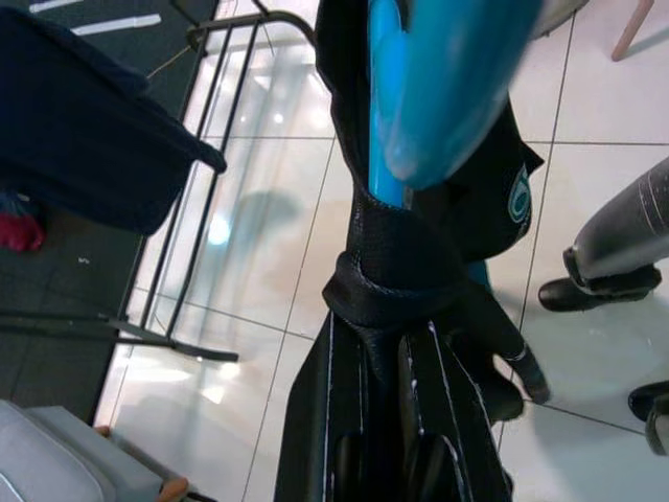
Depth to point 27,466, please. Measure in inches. 36.1 inches, roughly.
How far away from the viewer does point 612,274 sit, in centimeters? 50.4 centimeters, roughly.
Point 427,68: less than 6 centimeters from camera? No.
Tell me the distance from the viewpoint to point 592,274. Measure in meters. Estimated at 0.515 meters.
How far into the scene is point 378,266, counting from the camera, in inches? Its depth is about 3.2 inches.
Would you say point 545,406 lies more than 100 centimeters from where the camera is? No.
